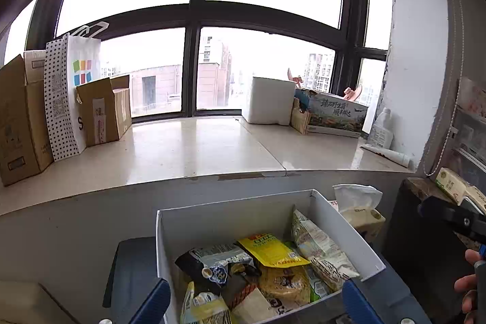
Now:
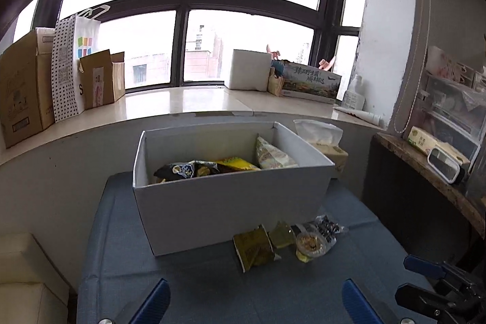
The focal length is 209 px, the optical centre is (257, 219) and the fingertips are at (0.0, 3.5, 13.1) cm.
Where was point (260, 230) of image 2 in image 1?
out of view
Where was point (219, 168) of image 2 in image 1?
[255, 265]
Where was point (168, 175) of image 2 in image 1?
[196, 276]
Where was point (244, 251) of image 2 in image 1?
out of view
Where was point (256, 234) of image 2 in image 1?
out of view
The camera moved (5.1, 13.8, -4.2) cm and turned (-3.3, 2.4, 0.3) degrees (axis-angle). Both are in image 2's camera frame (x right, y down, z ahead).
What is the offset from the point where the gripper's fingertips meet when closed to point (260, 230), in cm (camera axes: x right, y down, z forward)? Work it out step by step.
In image 1: out of view, so can't triangulate
Depth: about 30.3 cm
Right of the camera = (x - centre x) * depth / focal length = (260 - 257) * 30.3 / 209 = 0.4 cm
Down from the camera = (y - centre y) * depth / focal length = (230 - 219) * 30.3 / 209 = 1.6 cm
Offset = (right, down, depth) - fingertips = (0.4, 1.6, 30.3) - (0.0, 3.5, 13.1) = (0.4, -1.9, 17.2) cm
If I closed now, would that point be between the fingertips? no
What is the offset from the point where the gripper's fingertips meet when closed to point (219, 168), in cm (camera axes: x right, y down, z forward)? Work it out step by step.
In image 1: (255, 265)
Lens distortion: small
Corrected for the turn = (255, 265) rotated by (3.3, -2.4, -0.3) degrees = (247, 253)
Disparity in y = 253 - 168 = 85 px
Pixels from centre = 253 - 219 = 34 px
Depth = (focal length * move down - pixels from centre * move ahead) / disparity = (209 * 13.8 - 34 * (-4.2)) / 85 = (2884.2 - (-142.8)) / 85 = 3027 / 85 = 35.6 cm
Right of the camera: about -6.8 cm
Down from the camera: about -8.9 cm
Offset = (right, down, depth) - fingertips = (-6.8, -8.9, 35.6) - (0.0, 3.5, 13.1) = (-6.8, -12.4, 22.5) cm
If I closed now, would that point be between the fingertips? no
